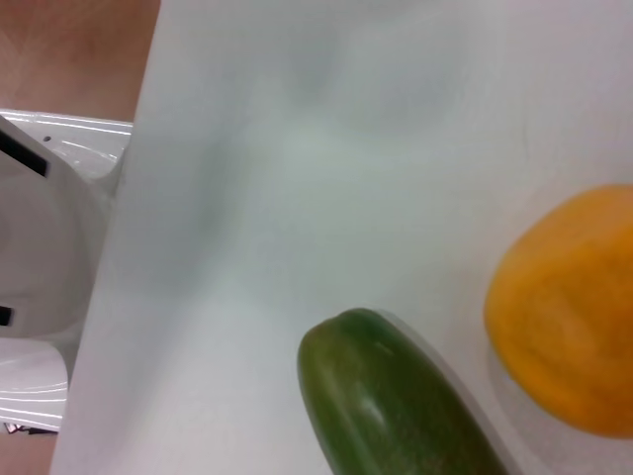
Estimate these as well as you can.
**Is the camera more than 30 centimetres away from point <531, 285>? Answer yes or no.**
no

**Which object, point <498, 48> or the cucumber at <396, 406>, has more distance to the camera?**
point <498, 48>

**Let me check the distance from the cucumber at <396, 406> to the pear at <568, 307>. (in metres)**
roughly 0.054 metres

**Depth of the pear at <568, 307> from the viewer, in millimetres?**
roughly 161 millimetres

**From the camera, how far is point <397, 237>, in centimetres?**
roughly 22.6 centimetres

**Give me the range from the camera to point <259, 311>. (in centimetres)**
roughly 22.5 centimetres

